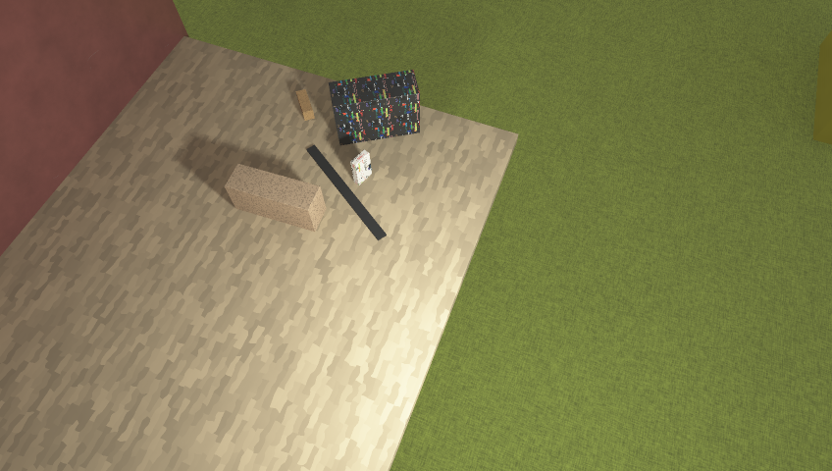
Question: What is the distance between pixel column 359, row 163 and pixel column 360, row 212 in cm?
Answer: 8.6

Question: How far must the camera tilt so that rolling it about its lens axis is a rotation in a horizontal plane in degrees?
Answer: 29

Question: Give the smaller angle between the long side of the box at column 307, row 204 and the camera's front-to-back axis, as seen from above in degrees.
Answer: 71

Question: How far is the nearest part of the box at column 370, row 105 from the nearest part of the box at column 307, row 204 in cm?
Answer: 13.8

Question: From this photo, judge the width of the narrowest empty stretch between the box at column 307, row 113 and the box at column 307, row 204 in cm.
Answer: 17.3

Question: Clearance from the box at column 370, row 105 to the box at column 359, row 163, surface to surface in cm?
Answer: 6.6

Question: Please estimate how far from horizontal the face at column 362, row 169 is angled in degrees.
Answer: 90

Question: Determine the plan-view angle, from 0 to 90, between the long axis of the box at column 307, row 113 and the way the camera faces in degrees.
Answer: 18

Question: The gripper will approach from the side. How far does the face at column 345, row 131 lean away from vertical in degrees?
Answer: 0

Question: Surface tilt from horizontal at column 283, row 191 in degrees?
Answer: 0

